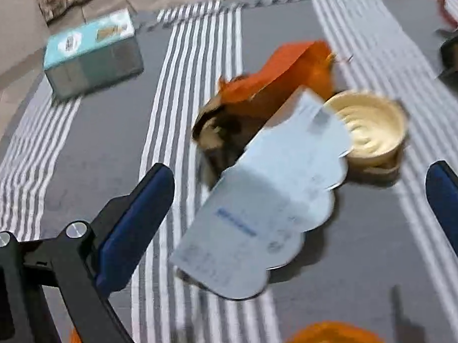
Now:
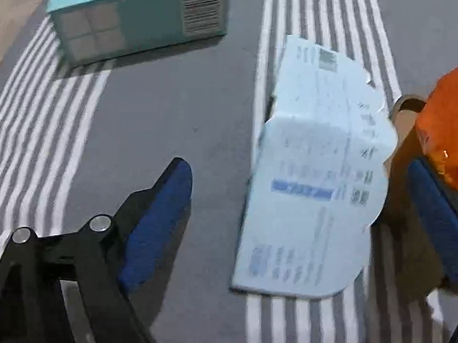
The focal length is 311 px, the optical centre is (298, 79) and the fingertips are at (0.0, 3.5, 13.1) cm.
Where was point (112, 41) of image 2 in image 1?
[80, 82]
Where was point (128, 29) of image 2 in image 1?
[88, 73]
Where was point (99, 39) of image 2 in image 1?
[73, 82]
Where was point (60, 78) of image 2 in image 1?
[52, 110]
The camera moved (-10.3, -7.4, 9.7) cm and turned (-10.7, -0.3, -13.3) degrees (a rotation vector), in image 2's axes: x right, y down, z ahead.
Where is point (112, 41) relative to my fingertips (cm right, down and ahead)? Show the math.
Match in image 1: (80, 82)
Lens distortion: too large to triangulate
Depth ≈ 15.6 cm
Right of the camera ≈ -10.8 cm
Down from the camera ≈ -2.2 cm
From the fingertips = (right, down, depth) - fingertips = (-10.8, -2.2, 15.6) - (0.0, 3.5, 13.1) = (-10.8, -5.7, 2.5) cm
Between the fingers? no
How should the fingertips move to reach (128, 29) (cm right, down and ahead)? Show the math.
Match in image 1: (88, 73)
Lens distortion: too large to triangulate
Depth ≈ 15.6 cm
Right of the camera ≈ -9.6 cm
Down from the camera ≈ -2.9 cm
From the fingertips = (right, down, depth) - fingertips = (-9.6, -2.9, 15.6) - (0.0, 3.5, 13.1) = (-9.6, -6.4, 2.5) cm
Between the fingers? no
